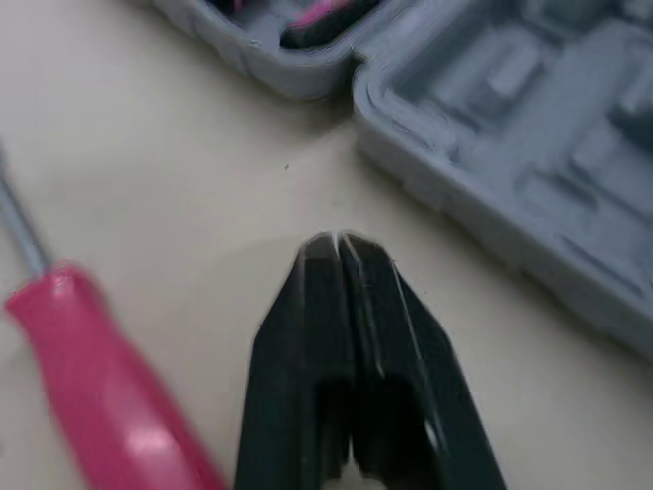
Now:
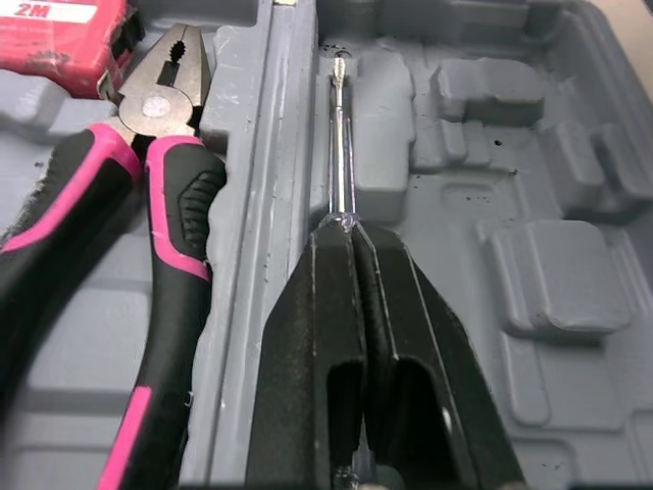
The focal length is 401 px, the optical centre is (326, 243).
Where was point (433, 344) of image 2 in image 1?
on the gripper
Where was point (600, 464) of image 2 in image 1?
out of view
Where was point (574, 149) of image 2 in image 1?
out of view
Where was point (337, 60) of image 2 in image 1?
out of view
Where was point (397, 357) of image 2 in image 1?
on the gripper
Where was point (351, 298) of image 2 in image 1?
on the gripper
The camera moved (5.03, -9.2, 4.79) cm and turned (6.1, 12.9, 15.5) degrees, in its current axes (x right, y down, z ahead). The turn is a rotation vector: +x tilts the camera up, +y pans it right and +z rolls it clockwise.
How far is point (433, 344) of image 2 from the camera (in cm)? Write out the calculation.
Same point in image 1: it moves with the camera, so can't triangulate
Depth by eye ≈ 5.8 cm
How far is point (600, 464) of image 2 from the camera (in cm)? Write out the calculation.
Same point in image 1: out of view, so can't triangulate
Depth by eye ≈ 9.3 cm
